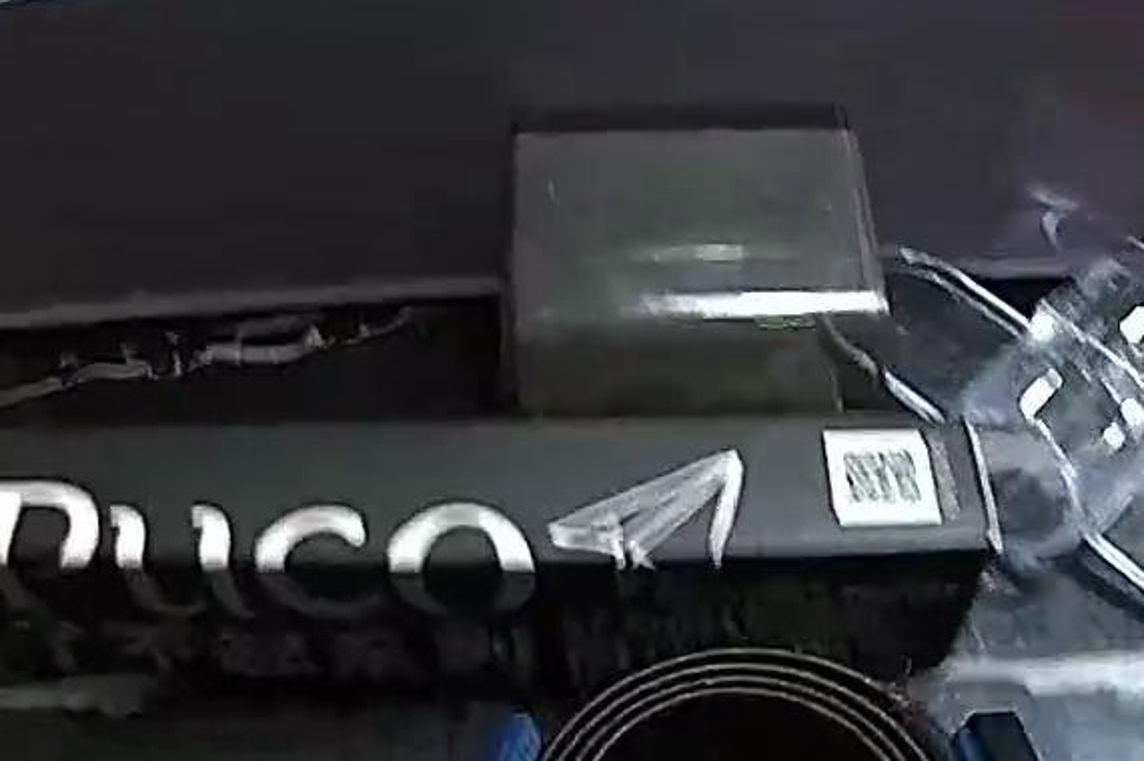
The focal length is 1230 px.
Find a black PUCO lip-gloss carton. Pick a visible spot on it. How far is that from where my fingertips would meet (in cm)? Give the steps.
Where the fingertips would meet: pixel (726, 742), depth ≈ 13.1 cm
Black PUCO lip-gloss carton: pixel (273, 553), depth ≈ 12.1 cm
Forward = object depth − fingertip depth = 12.1 − 13.1 = -1.0 cm
Right of the fingertips ≈ -4.7 cm
Down from the fingertips ≈ -2.1 cm
Straight-line distance = √(forward² + right² + down²) = √((-1.0)² + (-4.7)² + (-2.1)²) = 5.2 cm
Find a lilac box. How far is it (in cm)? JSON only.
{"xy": [161, 101], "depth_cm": 14.7}
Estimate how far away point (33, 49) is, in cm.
13.8
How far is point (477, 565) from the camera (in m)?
0.122
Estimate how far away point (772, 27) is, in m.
0.152
